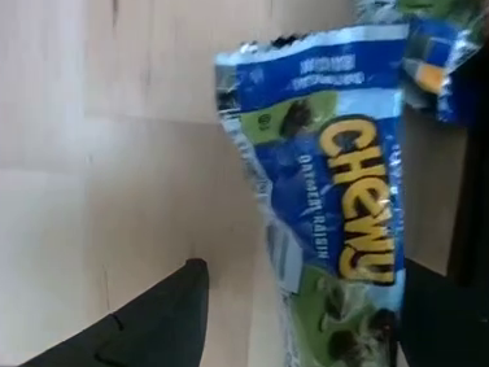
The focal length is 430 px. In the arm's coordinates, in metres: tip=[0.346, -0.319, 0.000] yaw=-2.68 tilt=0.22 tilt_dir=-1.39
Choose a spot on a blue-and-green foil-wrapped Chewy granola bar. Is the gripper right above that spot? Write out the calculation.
Blue-and-green foil-wrapped Chewy granola bar: pixel (339, 250)
Where the gripper would land: (309, 280)
Offset right in the image ≈ 0.002 m
Offset up in the image ≈ 0.013 m
Image right, in the arm's axes = (cos(yaw), sin(yaw)) = (cos(-2.68), sin(-2.68)) = (-0.895, -0.445)
Image up, in the arm's axes = (-sin(yaw), cos(yaw)) = (0.445, -0.895)
Move = offset right · image right + offset up · image up = 0.002 · (-0.895, -0.445) + 0.013 · (0.445, -0.895) = (0.004, -0.013) m
Goal = tip + move = (0.346, -0.319) + (0.004, -0.013) = (0.350, -0.332) m
Length of the move = √(0.004² + (-0.013)²) = 0.014 m
Lined up (within 0.02 m)? 0.014 < 0.02, so yes
